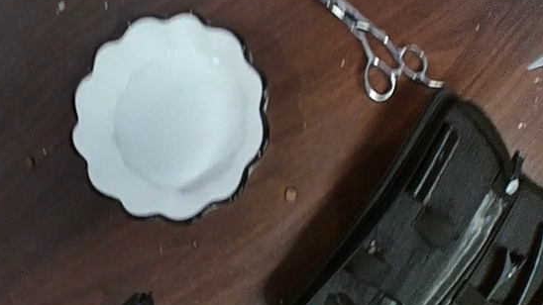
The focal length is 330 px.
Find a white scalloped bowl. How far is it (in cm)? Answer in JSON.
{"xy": [170, 139], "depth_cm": 24.6}
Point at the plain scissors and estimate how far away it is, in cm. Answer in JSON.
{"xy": [338, 5], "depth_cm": 23.9}
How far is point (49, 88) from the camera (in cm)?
27.7
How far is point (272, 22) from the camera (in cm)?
24.8
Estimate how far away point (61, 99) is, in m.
0.273
